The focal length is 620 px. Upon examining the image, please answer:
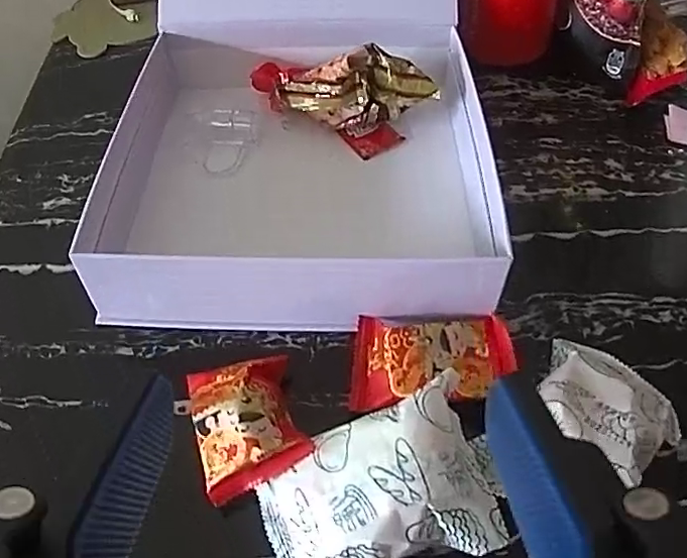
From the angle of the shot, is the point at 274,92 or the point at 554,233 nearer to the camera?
the point at 554,233

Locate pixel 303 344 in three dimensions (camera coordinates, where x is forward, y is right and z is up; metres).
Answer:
(0.329, -0.021, -0.035)

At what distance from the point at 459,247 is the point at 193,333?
16.2 centimetres

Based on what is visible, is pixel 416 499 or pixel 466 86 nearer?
pixel 416 499

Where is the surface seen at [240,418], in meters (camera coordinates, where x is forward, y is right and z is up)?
(0.273, -0.046, -0.063)

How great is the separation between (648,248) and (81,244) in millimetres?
339

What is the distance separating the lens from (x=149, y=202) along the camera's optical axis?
1.269 feet

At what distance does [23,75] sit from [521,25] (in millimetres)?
597

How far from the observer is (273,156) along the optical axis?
412 mm

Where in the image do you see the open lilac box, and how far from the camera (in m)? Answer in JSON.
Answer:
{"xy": [297, 162], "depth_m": 0.409}

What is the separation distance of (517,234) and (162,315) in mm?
216

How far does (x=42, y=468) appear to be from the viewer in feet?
0.922

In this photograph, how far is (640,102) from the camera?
18.08 inches

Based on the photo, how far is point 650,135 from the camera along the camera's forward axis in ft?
1.422

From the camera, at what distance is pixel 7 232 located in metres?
0.378

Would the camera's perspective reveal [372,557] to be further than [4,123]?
No

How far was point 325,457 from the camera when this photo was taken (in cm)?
25.5

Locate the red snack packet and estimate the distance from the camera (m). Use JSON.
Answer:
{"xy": [243, 428], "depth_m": 0.268}

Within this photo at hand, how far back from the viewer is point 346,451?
0.253 meters
